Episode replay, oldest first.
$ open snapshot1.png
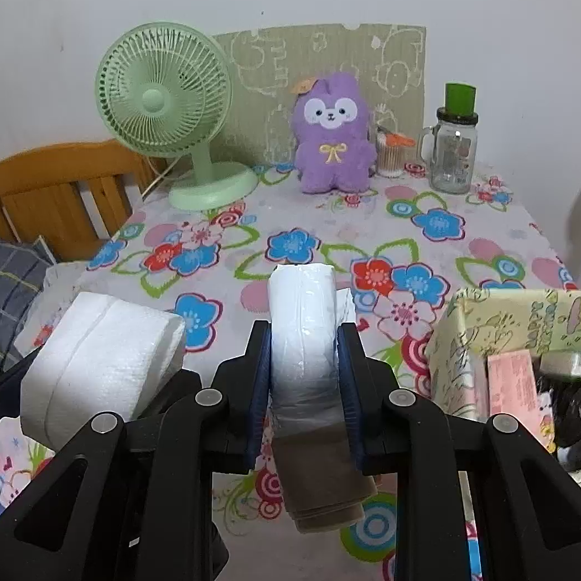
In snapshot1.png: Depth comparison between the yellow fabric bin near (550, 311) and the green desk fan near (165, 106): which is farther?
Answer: It's the green desk fan.
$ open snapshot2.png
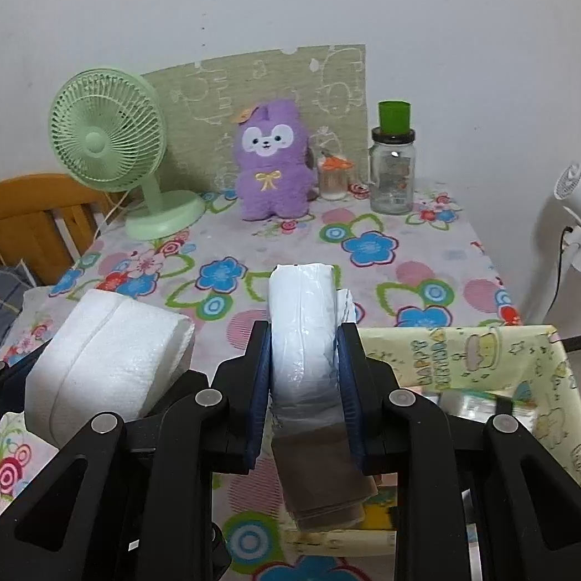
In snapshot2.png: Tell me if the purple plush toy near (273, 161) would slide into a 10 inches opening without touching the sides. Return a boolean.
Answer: true
